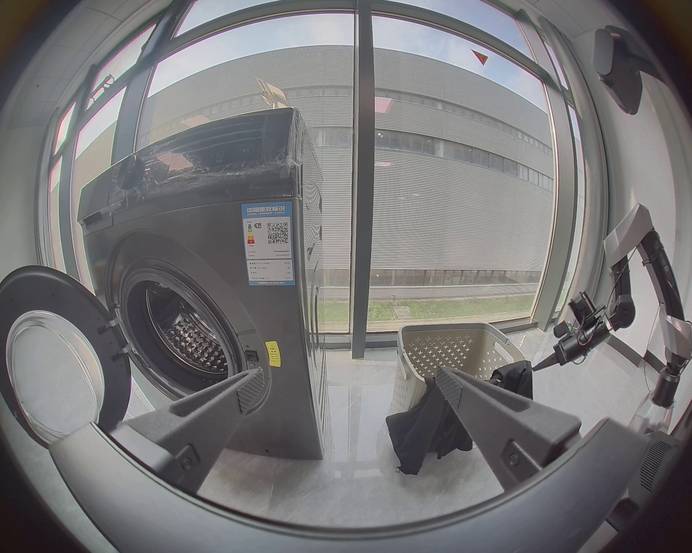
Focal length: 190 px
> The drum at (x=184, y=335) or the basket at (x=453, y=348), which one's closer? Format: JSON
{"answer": "drum"}
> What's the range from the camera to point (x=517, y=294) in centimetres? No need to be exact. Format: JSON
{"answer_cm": 106}
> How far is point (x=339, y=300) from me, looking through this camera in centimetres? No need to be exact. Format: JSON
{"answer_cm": 98}
